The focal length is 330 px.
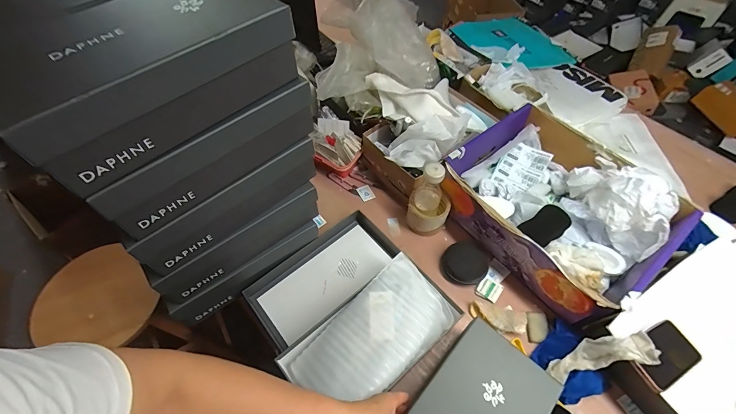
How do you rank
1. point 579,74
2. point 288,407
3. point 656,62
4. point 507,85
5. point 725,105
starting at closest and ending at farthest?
point 288,407 < point 507,85 < point 579,74 < point 725,105 < point 656,62

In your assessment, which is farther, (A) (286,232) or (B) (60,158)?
(A) (286,232)

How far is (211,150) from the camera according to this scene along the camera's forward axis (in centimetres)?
41.7

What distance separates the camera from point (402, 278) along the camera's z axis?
60.8 centimetres

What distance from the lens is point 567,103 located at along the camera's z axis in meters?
0.947

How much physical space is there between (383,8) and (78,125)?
0.736m

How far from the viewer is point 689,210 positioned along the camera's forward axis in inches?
25.13

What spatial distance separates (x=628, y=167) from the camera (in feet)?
2.200

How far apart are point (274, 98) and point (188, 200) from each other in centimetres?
17.9

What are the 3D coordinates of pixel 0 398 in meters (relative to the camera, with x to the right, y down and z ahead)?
(-0.204, 0.106, 0.182)

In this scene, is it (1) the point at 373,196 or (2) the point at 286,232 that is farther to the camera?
(1) the point at 373,196

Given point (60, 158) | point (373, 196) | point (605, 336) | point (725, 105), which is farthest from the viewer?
point (725, 105)

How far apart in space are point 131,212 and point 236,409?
25.2cm

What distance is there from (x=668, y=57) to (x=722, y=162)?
166.8 centimetres

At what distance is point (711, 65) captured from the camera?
6.384 ft

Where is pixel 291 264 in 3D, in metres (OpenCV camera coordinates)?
(-0.164, 0.123, 0.701)

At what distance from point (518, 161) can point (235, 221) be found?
2.199 ft

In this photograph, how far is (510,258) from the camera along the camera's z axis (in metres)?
0.678

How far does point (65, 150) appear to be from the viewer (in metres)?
0.299

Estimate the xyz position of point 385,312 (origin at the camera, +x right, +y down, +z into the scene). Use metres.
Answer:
(0.030, 0.184, 0.572)

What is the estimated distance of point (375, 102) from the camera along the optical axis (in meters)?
0.821

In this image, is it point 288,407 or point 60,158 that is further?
point 288,407

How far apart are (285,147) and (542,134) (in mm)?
635
